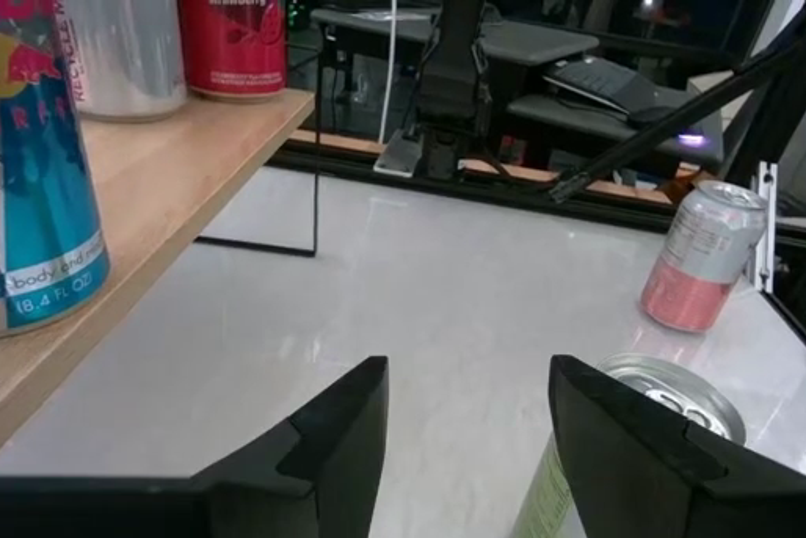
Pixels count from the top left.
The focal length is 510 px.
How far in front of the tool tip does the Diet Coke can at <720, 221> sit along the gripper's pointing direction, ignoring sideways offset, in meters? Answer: 0.29 m
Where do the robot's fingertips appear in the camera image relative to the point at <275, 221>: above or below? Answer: below
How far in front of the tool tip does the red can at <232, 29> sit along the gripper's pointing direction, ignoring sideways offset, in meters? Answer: 0.24 m
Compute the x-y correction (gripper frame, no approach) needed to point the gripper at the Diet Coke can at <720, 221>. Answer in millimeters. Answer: right: 221 mm, then down: 30 mm
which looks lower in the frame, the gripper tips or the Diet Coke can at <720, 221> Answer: the gripper tips
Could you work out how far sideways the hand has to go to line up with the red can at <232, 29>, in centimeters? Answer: left: 12 cm
